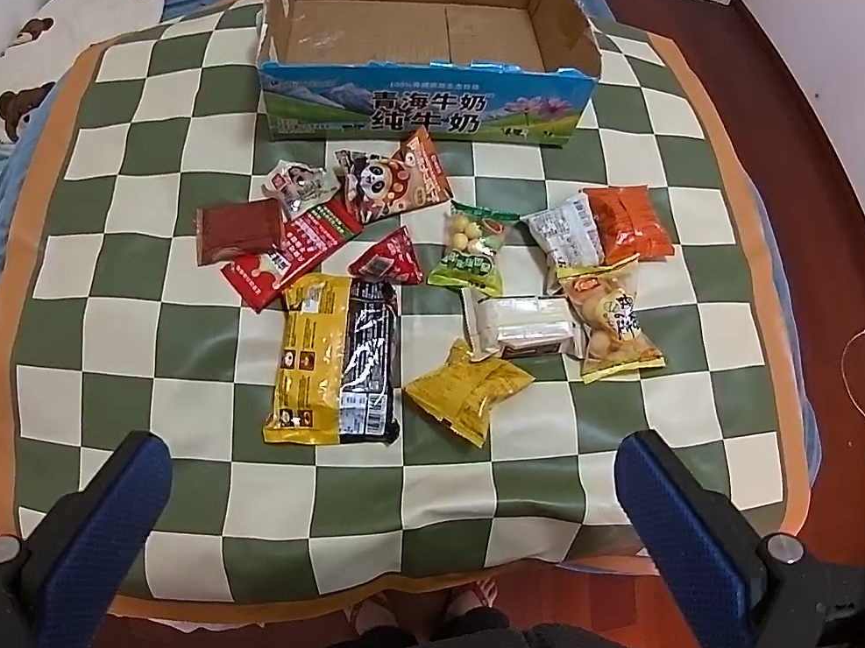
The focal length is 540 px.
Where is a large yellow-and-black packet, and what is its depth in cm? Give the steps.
Pixel: (336, 365)
Edge pixels: (331, 275), (331, 444)
Apparent size = 444 - 275 = 169 px
Physical size ≈ 15.6 cm
Depth = focal length * physical size / apparent size = 540 * 15.6 / 169 = 49.8 cm
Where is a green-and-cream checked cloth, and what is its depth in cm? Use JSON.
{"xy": [125, 207], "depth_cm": 51.1}
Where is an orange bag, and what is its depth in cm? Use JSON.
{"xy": [629, 225], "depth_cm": 51.8}
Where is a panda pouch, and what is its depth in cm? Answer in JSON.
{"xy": [393, 181], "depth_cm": 53.0}
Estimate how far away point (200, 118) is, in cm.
55.1
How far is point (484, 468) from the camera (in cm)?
44.3
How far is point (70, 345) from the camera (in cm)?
45.6
